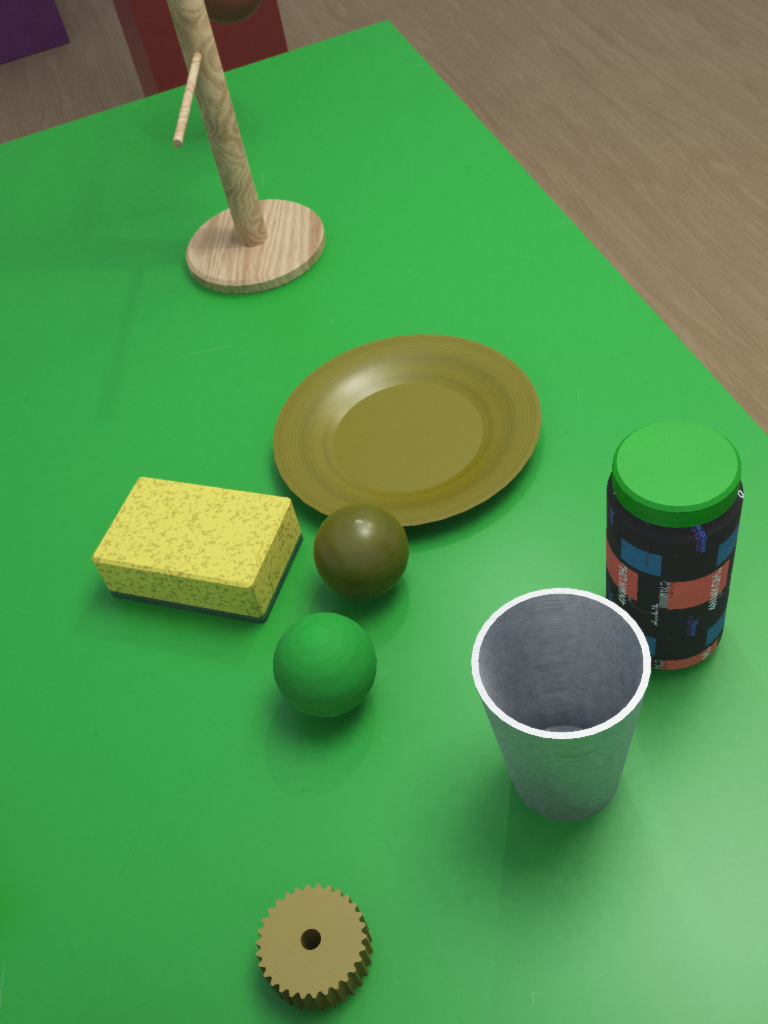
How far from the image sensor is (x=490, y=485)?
0.67 m

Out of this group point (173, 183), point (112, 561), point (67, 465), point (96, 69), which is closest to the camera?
point (112, 561)

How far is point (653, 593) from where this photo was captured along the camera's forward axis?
0.53 m

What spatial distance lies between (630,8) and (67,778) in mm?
2289

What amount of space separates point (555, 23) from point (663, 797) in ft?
7.28

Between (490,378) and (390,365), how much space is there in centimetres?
7.5

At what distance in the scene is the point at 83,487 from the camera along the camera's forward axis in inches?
29.45

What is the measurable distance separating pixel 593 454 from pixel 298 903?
34.0 centimetres

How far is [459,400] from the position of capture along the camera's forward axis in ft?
2.44

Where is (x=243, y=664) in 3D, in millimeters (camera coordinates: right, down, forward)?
(-82, 89, 631)

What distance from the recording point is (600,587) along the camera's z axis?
628 millimetres

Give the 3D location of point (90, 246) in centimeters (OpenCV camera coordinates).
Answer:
(-25.8, -23.3, 94.5)

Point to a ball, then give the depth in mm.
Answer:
(361, 551), 608 mm

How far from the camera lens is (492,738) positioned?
575 mm

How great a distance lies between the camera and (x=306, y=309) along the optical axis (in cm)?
84.1

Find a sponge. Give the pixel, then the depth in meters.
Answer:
(200,549), 0.641 meters

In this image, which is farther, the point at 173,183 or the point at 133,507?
the point at 173,183

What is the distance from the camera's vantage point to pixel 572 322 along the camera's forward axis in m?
0.78

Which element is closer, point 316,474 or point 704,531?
point 704,531
